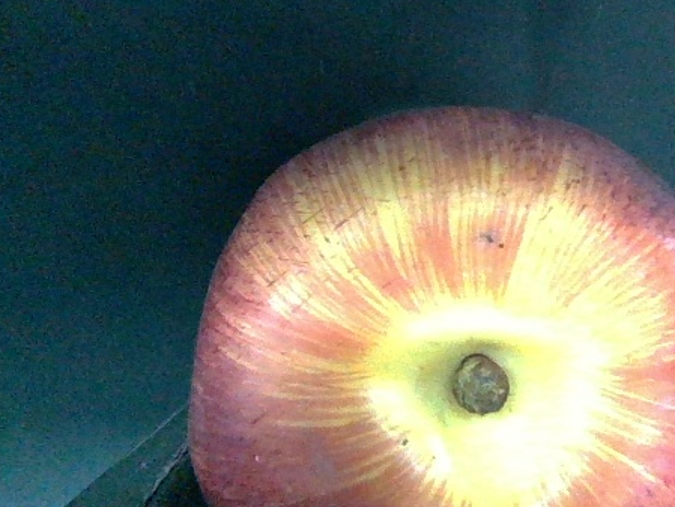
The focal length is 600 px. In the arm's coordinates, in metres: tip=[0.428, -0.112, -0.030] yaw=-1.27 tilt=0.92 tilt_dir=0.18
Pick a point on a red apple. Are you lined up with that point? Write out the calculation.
Red apple: pixel (478, 373)
Where the gripper would land, going straight down: (461, 397)
Error right in the picture ≈ -0.006 m, after correcting for the viewing angle (in raw pixels, the point is right of the landing spot)
Error up in the picture ≈ -0.003 m
Picture right, in the arm's axes = (cos(yaw), sin(yaw)) = (cos(-1.27), sin(-1.27)) = (0.296, -0.955)
Picture up, in the arm's axes = (-sin(yaw), cos(yaw)) = (0.955, 0.296)
Move = error right * picture right + error up * picture up = -0.006 * (0.296, -0.955) + (-0.003) * (0.955, 0.296) = (-0.005, 0.005) m
Goal = tip + move = (0.428, -0.112) + (-0.005, 0.005) = (0.423, -0.107) m
Distance to move = sqrt((-0.005)^2 + 0.005^2) = 0.007 m
Lined up (within 0.02 m)? 0.007 < 0.02, so yes
